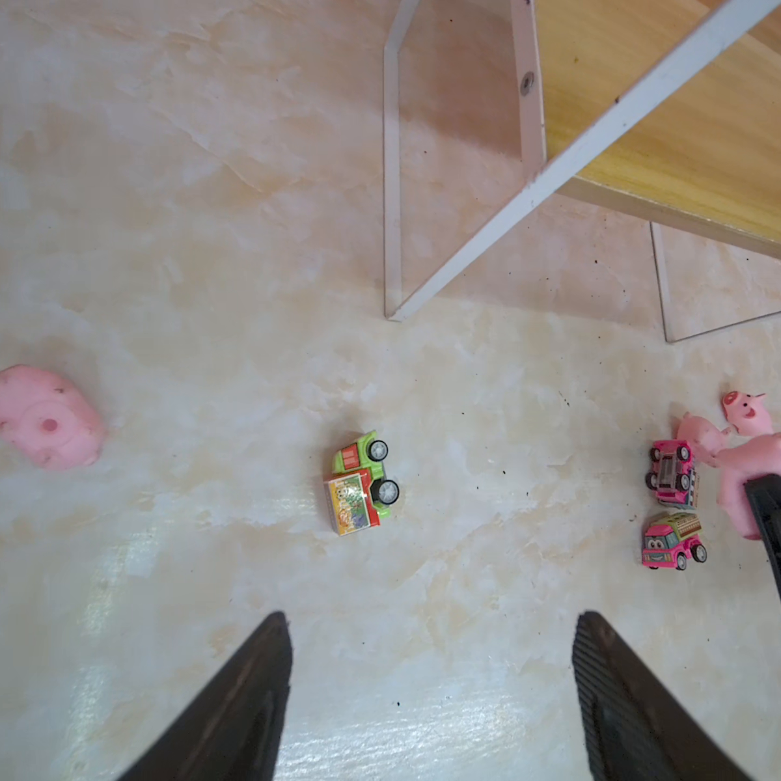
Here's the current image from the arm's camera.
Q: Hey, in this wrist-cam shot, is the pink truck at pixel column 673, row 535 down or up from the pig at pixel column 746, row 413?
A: Down.
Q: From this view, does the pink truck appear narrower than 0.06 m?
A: Yes.
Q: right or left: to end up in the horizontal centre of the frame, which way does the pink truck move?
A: Left.
